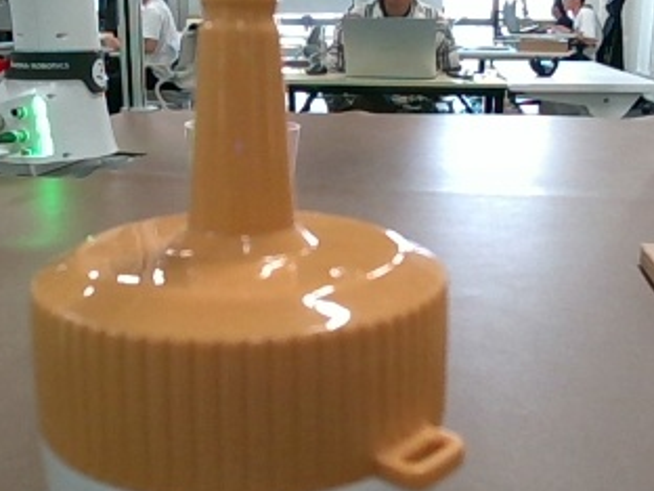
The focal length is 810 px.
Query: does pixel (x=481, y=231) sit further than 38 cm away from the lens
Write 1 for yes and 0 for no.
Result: 1
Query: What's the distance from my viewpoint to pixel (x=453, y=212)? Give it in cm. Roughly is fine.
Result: 82 cm, roughly.
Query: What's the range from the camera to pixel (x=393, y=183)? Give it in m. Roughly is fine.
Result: Close to 0.96 m.
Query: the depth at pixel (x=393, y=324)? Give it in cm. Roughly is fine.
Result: 9 cm.
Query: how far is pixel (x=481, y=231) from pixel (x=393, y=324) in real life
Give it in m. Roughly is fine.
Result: Roughly 0.68 m in a straight line.
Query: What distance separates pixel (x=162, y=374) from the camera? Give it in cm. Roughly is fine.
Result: Around 8 cm.
